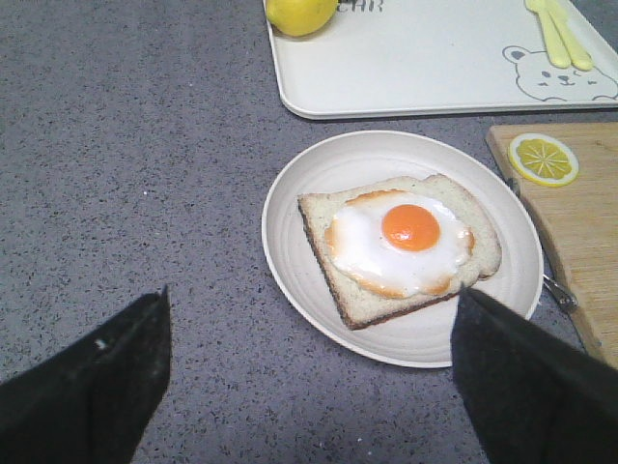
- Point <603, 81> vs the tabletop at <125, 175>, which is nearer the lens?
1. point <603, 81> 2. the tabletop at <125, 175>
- 2.
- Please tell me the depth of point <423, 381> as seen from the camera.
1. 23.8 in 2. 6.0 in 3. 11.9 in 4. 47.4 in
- 3.
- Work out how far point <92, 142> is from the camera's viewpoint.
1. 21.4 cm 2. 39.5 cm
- 2.
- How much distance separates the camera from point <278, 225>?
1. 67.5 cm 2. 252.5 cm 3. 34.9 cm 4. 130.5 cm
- 3.
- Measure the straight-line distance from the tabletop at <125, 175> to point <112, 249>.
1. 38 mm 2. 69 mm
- 2.
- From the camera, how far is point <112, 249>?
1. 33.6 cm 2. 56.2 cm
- 1.
